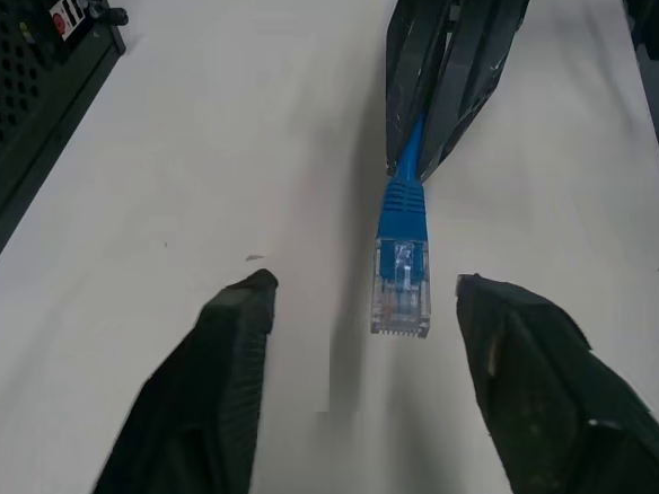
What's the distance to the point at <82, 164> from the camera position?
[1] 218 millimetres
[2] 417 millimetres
[1] 218 millimetres
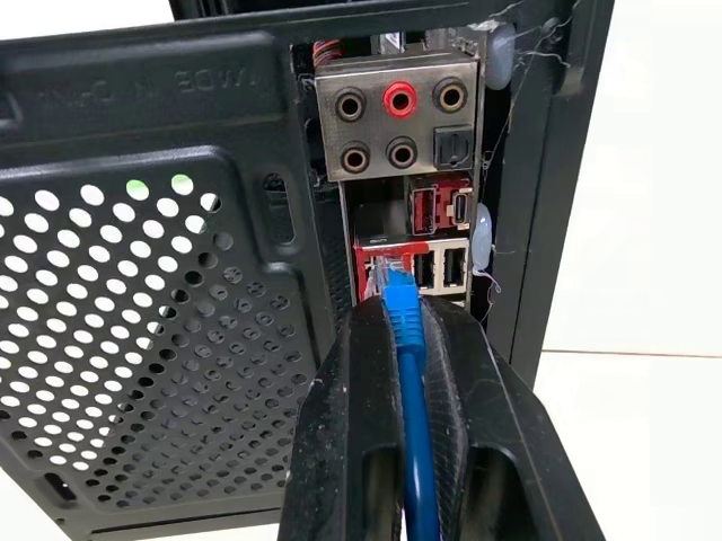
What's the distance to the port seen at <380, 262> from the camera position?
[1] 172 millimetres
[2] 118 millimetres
[2] 118 millimetres
